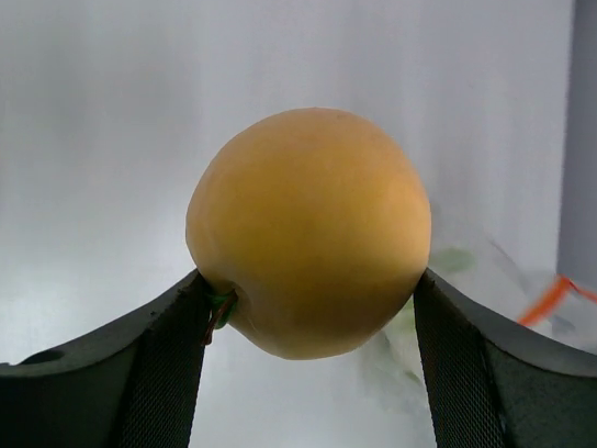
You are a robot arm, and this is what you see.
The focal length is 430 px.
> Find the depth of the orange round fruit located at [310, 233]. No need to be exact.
0.11 metres
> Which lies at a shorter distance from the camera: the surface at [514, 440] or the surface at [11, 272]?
the surface at [514, 440]
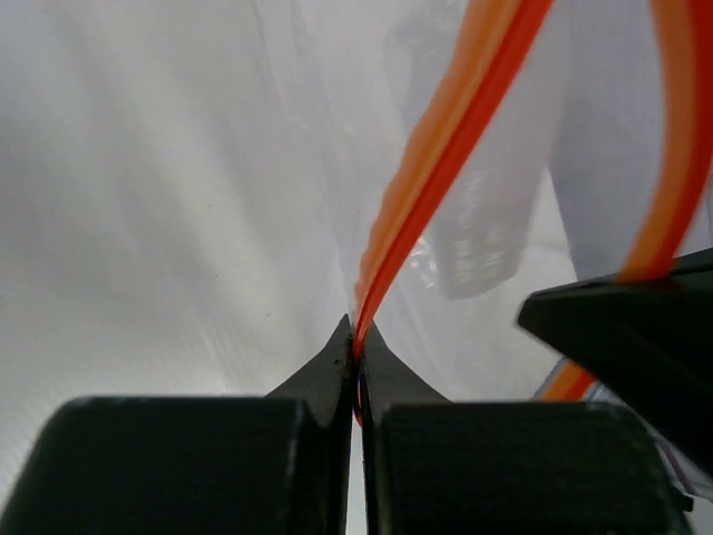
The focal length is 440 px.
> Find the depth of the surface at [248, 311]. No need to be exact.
0.27 metres
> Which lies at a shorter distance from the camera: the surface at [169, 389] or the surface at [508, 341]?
the surface at [169, 389]
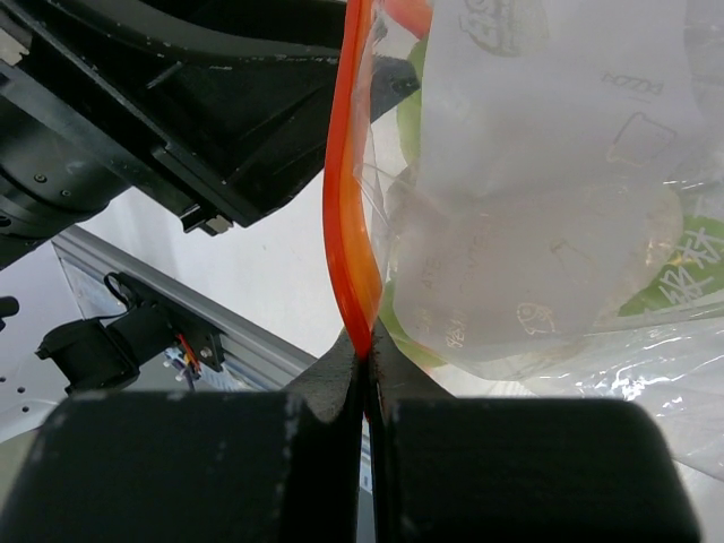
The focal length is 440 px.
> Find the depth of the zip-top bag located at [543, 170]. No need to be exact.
0.21 metres
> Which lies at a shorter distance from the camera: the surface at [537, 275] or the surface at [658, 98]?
the surface at [658, 98]
